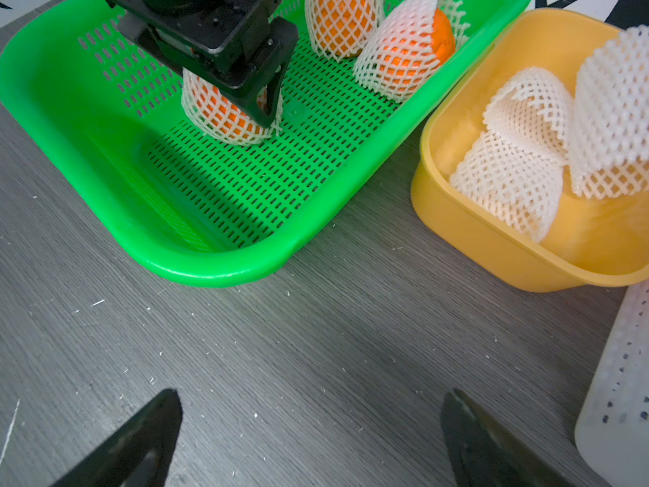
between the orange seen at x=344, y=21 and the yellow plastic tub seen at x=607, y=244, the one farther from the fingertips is the orange.
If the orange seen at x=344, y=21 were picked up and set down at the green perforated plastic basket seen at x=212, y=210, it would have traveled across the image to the left.
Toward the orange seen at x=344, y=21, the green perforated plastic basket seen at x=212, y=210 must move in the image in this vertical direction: up.
